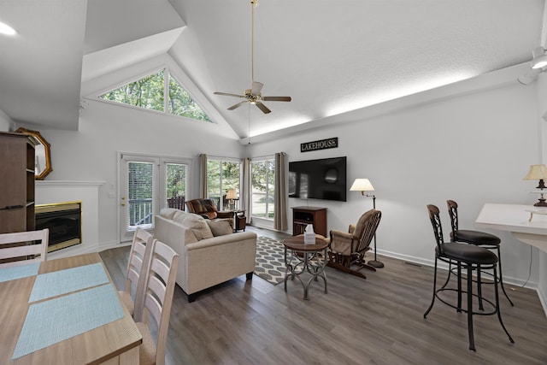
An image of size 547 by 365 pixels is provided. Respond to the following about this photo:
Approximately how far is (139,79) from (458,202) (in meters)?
6.95

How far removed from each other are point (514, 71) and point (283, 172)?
14.3 ft

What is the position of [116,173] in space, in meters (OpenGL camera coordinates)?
(-3.50, 0.21, -4.86)

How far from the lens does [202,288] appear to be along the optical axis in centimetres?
260

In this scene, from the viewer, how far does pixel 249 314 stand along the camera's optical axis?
2.29 metres

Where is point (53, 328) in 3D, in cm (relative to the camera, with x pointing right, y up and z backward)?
(-88, -59, -87)

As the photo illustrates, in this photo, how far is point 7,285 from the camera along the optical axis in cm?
123

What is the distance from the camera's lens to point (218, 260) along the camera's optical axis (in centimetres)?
270

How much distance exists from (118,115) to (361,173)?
548 centimetres

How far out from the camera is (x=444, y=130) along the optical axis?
345 centimetres

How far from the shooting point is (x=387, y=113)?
159 inches

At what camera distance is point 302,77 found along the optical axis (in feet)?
14.2

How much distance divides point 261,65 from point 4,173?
4.07 metres

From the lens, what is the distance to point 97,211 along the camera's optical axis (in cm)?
443

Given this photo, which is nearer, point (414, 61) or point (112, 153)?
point (414, 61)

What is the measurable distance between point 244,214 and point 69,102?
4917mm

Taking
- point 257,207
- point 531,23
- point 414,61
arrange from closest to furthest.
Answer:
point 531,23
point 414,61
point 257,207

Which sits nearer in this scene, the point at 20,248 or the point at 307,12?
the point at 20,248

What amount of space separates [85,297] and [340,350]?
6.08ft

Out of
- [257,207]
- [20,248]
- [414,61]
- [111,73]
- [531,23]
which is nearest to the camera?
[20,248]

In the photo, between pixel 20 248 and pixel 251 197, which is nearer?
pixel 20 248

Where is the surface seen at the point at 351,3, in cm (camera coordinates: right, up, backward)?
(105, 240, -293)

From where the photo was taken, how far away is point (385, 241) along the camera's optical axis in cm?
409
